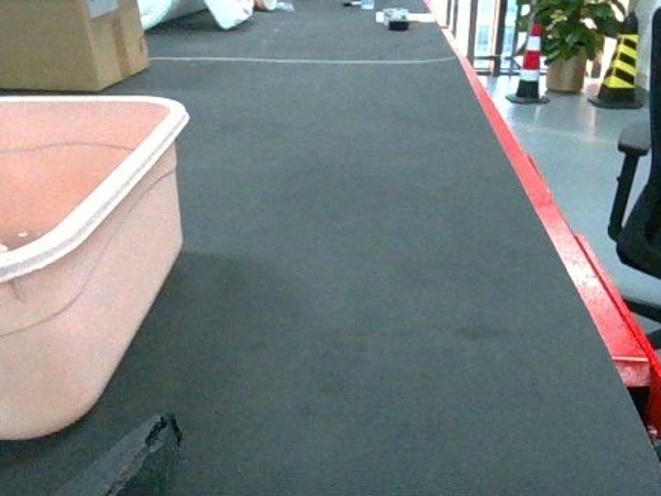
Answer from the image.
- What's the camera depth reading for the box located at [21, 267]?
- 303 millimetres
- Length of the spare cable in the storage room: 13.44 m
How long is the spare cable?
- The spare cable is 13.44 m long.
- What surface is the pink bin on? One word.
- Table
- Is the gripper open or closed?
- It's unclear, as only a dark tip that may be part of the gripper is visible at the bottom left.
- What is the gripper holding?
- Nothing that can be seen
